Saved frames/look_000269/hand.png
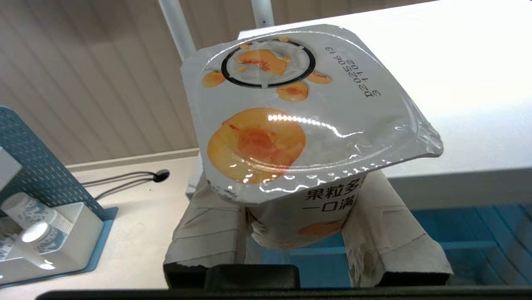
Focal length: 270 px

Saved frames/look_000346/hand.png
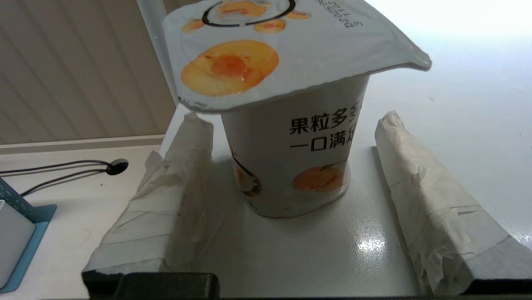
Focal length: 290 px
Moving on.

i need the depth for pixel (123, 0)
roughly 22.1 in
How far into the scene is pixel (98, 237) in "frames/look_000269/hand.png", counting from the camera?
roughly 29.2 in
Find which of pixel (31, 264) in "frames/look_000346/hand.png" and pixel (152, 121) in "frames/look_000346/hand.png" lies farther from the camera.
pixel (152, 121) in "frames/look_000346/hand.png"
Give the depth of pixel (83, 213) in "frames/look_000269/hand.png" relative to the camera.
roughly 27.9 in
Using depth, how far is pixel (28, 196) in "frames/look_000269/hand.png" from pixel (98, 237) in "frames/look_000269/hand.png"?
roughly 7.6 in
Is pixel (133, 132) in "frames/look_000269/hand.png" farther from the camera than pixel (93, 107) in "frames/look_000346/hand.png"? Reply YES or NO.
YES
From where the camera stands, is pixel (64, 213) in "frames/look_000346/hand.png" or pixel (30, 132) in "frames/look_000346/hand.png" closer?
pixel (64, 213) in "frames/look_000346/hand.png"
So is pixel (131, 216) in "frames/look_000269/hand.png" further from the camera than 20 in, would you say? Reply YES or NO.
YES
